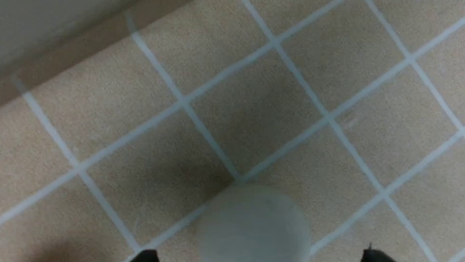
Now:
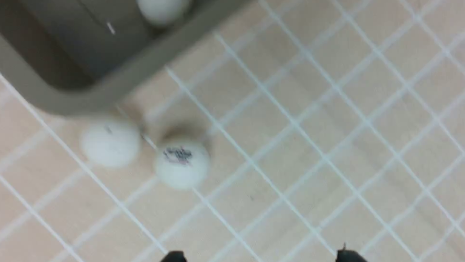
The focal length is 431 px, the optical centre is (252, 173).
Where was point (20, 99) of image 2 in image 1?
out of view
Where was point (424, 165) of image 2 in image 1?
out of view
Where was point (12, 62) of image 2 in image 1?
out of view
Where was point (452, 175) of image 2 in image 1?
out of view
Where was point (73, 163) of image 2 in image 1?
out of view
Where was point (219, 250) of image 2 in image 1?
out of view
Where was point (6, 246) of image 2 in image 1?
out of view
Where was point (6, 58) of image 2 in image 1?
out of view
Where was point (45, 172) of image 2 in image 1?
out of view
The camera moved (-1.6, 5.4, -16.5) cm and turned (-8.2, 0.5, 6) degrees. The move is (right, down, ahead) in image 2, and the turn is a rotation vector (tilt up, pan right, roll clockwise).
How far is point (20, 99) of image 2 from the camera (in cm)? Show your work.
In image 1: out of view, so can't triangulate
Depth by eye ≈ 31.3 cm
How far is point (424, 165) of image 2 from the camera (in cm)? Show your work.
In image 1: out of view, so can't triangulate
Depth by eye ≈ 35.7 cm
